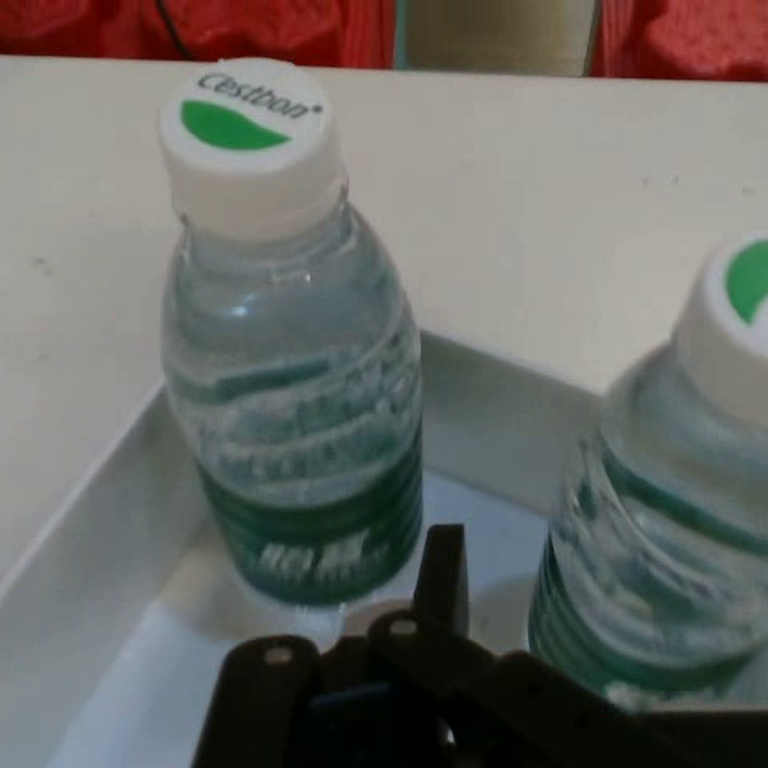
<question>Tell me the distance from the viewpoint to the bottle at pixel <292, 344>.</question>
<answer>Roughly 7.7 inches.</answer>
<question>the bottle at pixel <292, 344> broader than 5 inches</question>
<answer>No.</answer>
